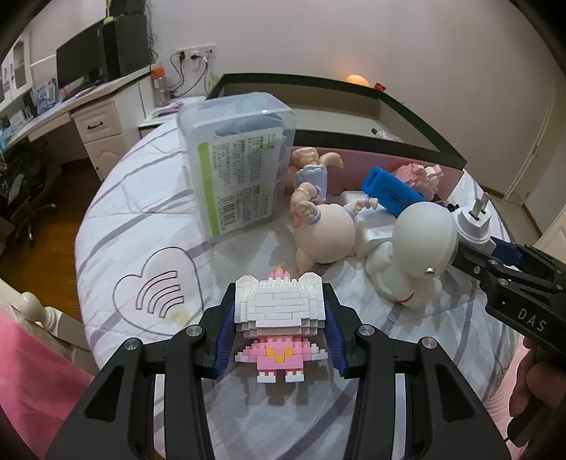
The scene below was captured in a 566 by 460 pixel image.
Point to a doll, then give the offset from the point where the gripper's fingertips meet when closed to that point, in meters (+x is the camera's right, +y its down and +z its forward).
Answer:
[325,226], offset (0.028, -0.038, -0.006)

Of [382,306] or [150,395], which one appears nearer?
[150,395]

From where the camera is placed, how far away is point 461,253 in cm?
11.2

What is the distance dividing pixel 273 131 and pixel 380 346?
10.6 cm

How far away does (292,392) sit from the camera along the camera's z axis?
0.091m

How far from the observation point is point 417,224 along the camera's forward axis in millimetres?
96

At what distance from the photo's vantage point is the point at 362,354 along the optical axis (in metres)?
0.066

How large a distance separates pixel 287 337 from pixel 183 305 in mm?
65

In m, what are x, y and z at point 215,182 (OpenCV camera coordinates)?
(-0.033, -0.026, 0.108)

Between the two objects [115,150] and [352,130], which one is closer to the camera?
[352,130]

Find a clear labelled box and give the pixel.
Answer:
(237, 163)

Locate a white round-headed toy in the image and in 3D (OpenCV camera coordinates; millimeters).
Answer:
[421, 241], at (72, 4, 93)

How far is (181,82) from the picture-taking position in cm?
102.4

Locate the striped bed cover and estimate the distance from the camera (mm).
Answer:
[142,219], 151 mm

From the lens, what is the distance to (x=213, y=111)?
0.295 feet

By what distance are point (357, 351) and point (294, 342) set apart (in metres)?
0.031

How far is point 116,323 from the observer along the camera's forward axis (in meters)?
0.101

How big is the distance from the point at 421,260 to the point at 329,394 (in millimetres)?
85

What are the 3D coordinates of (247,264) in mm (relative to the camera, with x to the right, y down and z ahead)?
(-20, 20, 137)

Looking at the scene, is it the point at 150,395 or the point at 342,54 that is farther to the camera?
the point at 342,54

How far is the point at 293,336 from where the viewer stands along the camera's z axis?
0.091 meters
